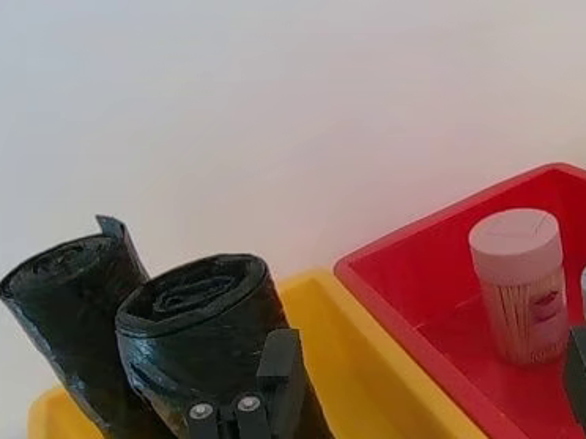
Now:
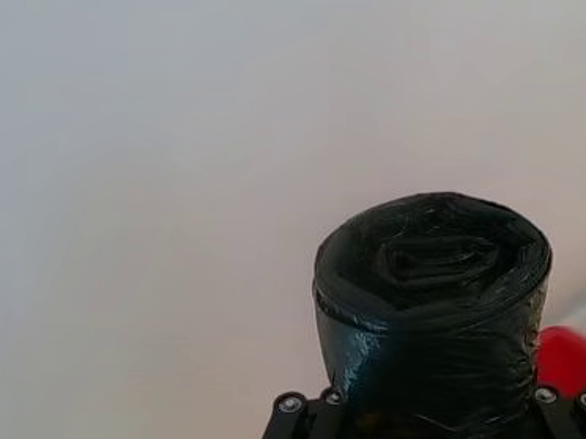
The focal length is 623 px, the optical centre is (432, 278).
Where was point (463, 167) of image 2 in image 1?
[425, 29]
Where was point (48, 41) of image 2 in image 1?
out of view
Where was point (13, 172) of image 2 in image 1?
out of view
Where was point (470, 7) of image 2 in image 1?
out of view
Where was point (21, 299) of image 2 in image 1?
out of view
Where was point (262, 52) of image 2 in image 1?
out of view
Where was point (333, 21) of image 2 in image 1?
out of view
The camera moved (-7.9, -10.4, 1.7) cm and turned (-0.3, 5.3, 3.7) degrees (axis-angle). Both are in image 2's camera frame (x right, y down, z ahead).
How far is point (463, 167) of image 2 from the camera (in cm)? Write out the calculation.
Match in image 1: (425, 29)
Lens distortion: small
With the camera's turn undone = (425, 29) rotated by (0.3, -5.3, -3.7) degrees = (351, 26)
Shift in y = 26 - 167 = -141 px
Pixels from centre = 26 - 278 = -252 px
Depth = (focal length * move down - pixels from centre * move ahead) / shift = (623 * (-10.4) - (-252) * 1.7) / (-141) = (-6479.2 - (-428.4)) / (-141) = -6050.8 / (-141) = 42.9 cm
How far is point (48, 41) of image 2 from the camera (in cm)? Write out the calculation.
Match in image 1: out of view, so can't triangulate
Estimated depth ~ 28.1 cm
